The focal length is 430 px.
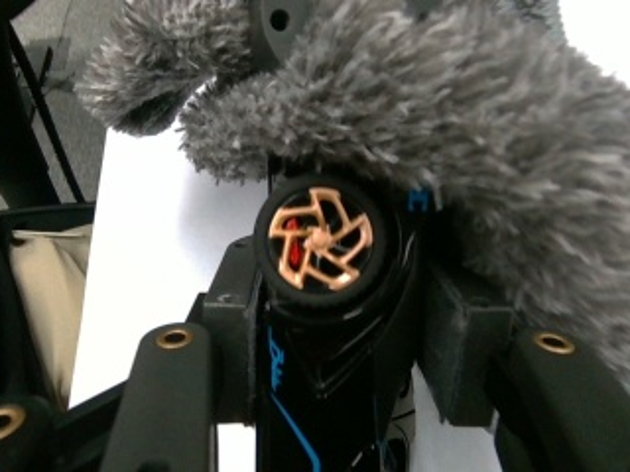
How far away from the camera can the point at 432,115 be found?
76 millimetres

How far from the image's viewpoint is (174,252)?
0.624ft

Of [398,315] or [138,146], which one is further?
[138,146]

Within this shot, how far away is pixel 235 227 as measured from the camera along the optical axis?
0.198 metres

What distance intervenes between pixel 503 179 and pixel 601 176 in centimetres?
1.7

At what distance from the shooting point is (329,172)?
2.96 inches

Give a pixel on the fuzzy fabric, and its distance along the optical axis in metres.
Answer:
(518, 168), 0.079 metres

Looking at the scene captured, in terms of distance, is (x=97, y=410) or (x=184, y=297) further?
(x=184, y=297)

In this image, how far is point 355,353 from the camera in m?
0.076

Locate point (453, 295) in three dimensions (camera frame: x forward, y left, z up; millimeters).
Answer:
(74, -23, -10)

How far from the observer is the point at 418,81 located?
7.4 centimetres

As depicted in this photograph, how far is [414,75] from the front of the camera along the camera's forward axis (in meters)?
0.074

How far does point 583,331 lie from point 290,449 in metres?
0.063

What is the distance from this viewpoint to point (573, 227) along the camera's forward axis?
0.267 ft

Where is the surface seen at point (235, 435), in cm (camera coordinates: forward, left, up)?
(15.6, 3.0, -7.4)

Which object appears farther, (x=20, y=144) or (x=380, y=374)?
(x=20, y=144)

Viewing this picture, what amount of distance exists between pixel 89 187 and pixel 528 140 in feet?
3.545
